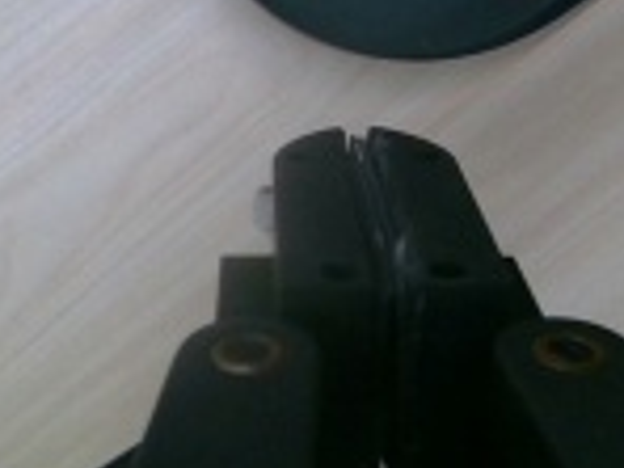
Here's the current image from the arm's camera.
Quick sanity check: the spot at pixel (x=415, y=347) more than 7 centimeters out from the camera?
Yes
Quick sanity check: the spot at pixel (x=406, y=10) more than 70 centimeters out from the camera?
No
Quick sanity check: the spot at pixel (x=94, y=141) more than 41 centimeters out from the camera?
No
